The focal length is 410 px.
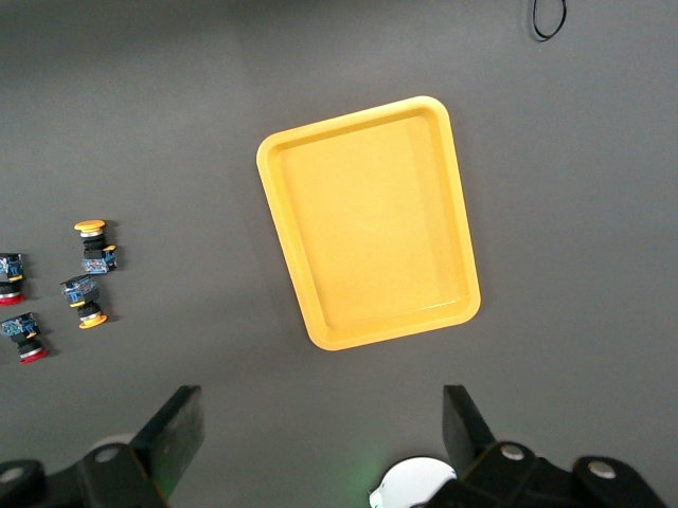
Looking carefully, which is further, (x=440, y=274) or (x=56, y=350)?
(x=56, y=350)

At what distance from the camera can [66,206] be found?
62.1 cm

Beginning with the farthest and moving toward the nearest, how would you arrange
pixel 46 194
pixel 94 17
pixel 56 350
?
1. pixel 56 350
2. pixel 46 194
3. pixel 94 17

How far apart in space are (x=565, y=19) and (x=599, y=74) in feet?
0.283

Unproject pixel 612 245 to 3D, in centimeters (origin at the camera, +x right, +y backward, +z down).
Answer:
(40.6, -61.0, -1.6)

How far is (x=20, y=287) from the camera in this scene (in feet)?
2.159

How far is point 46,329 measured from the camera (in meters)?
0.681

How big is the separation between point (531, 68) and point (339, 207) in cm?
32.2

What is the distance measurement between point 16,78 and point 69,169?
0.135 meters

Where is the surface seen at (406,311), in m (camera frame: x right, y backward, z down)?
(0.102, -0.650, 0.089)

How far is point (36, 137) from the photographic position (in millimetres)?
594

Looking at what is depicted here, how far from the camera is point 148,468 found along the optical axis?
0.112 m

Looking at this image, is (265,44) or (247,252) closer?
(265,44)

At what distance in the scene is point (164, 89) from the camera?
56.9 cm

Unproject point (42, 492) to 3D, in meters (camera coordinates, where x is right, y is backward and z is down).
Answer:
(-0.072, -0.098, 0.057)

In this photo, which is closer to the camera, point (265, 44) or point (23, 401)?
point (265, 44)

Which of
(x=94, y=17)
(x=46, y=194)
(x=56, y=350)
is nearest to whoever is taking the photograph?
(x=94, y=17)

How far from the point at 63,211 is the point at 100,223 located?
2.77 inches

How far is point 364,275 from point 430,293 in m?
0.107

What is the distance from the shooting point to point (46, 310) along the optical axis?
0.671 m

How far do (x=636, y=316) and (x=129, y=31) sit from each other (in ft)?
2.811

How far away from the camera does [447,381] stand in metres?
0.682

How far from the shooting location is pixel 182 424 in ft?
0.434
